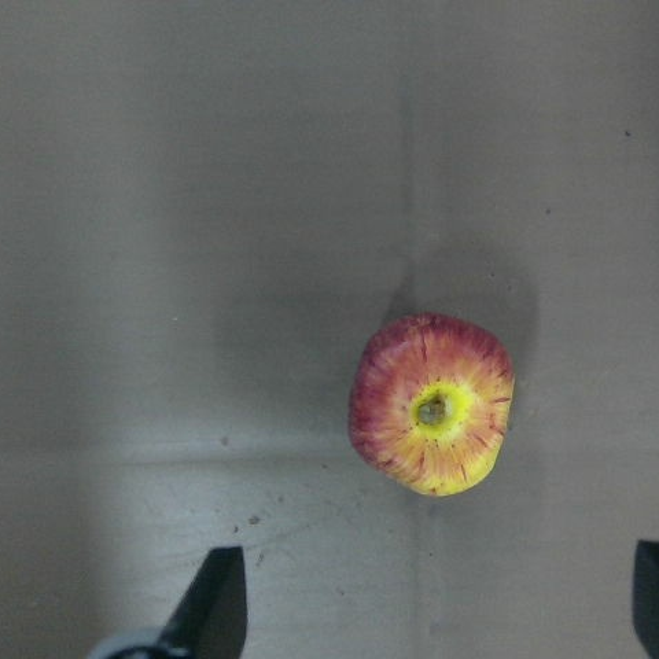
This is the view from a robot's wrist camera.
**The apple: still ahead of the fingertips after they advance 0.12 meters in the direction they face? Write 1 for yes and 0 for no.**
0

